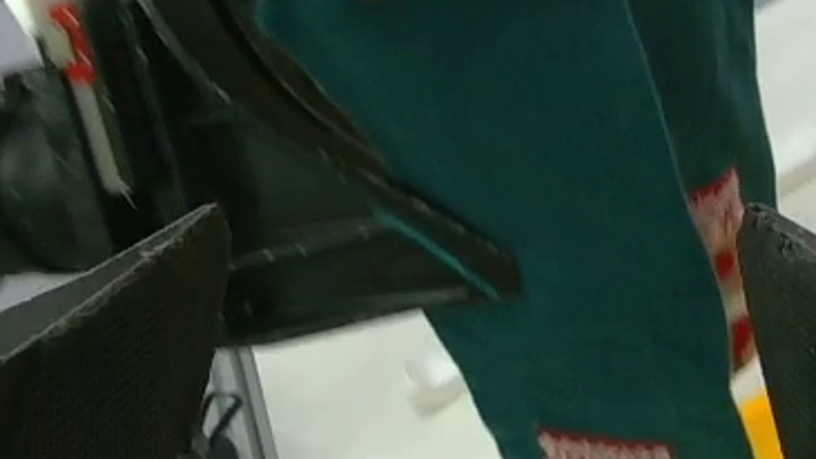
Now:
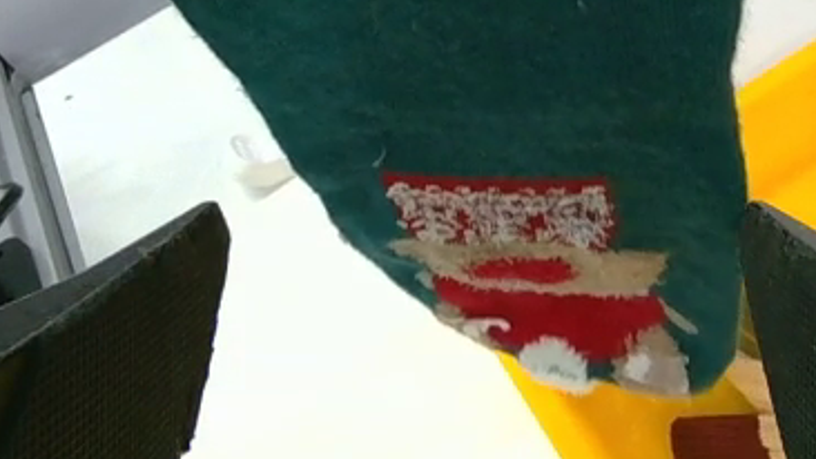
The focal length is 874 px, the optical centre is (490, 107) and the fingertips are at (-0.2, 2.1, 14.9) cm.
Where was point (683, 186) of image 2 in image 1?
[716, 449]
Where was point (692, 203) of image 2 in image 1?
out of view
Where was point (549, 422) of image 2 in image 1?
out of view
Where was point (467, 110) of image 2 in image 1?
[587, 399]
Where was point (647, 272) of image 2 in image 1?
out of view
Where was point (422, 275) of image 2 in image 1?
out of view
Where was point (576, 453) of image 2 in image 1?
out of view
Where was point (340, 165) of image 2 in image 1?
[512, 423]
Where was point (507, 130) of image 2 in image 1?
[610, 412]
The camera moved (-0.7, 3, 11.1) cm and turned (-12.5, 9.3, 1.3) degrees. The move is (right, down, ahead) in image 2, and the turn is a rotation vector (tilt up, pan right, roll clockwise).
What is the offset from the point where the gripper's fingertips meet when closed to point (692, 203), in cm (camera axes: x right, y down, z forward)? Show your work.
Same point in image 1: out of view, so can't triangulate
Depth ≈ 14.4 cm
Right of the camera = (x - centre x) * depth / focal length = (692 - 490) * 14.4 / 874 = 3.3 cm
Down from the camera = (y - centre y) * depth / focal length = (203 - 107) * 14.4 / 874 = 1.6 cm
Offset = (right, down, depth) - fingertips = (3.3, 1.6, 14.4) - (-0.2, 2.1, 14.9) = (3.5, -0.5, -0.5) cm
If I closed now, would that point be between the fingertips? maybe
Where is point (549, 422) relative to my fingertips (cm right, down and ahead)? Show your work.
Same point in image 1: out of view, so can't triangulate
Depth ≈ 33.0 cm
Right of the camera = (x - centre x) * depth / focal length = (549 - 490) * 33.0 / 874 = 2.2 cm
Down from the camera = (y - centre y) * depth / focal length = (422 - 107) * 33.0 / 874 = 11.9 cm
Offset = (right, down, depth) - fingertips = (2.2, 11.9, 33.0) - (-0.2, 2.1, 14.9) = (2.4, 9.8, 18.1) cm
If I closed now, would that point be between the fingertips? no
